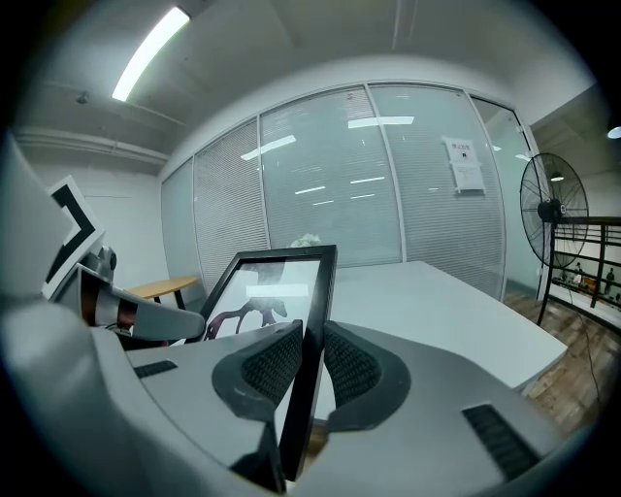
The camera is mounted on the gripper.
(1) Tell me if the spot at pixel (x=329, y=143) is nearer to the camera than 70 inches. Write 1 for yes and 0 for no.
Solution: 1
(2) Under 90 inches from the camera, the spot at pixel (x=230, y=235)? Write 1 for yes and 0 for no.
Solution: 1
(3) need distance the spot at pixel (x=351, y=132) to the spot at pixel (x=264, y=192)
Report lengths in inches.
Solution: 35.9 inches
(4) Tell me how far into the scene the spot at pixel (x=430, y=277) sits, measured from the camera. Report lengths in inches.
Solution: 23.9 inches
(5) Compute the depth of the spot at pixel (x=264, y=192) in camera coordinates. Report lengths in inches.
Solution: 49.0 inches
(6) How far is it from the spot at pixel (x=230, y=235) over to the spot at pixel (x=195, y=293) (inches)?
Solution: 45.2 inches
(7) What is the distance between the spot at pixel (x=423, y=271) and the spot at pixel (x=430, y=277), measured point to point (inches)?
Solution: 4.4 inches
(8) please estimate depth for the spot at pixel (x=423, y=271)
Report lengths in inches.
Solution: 27.9 inches
